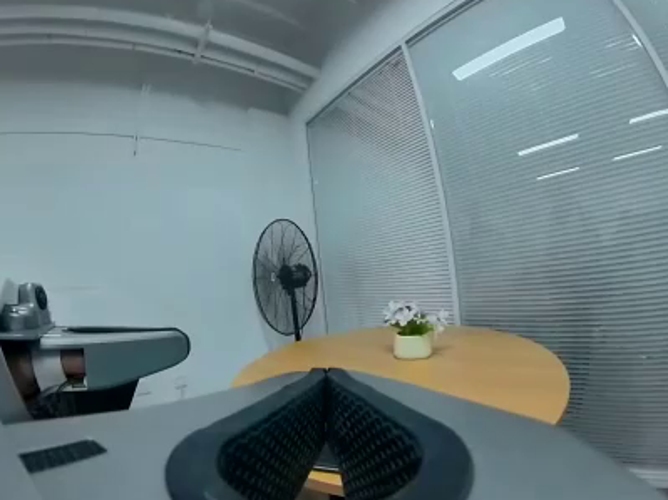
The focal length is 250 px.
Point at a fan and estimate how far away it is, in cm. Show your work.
Pixel: (285, 270)
Opposite edges: (284, 219), (284, 335)
Size in the image = 335 - 219 = 116 px
True size ≈ 78.1 cm
Depth = focal length × true size / size in the image = 250 × 78.1 / 116 = 168.3 cm
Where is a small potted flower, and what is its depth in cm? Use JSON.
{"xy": [412, 343], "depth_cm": 75.1}
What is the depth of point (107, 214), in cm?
135.0
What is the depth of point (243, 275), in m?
1.835
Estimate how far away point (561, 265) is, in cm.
78.3
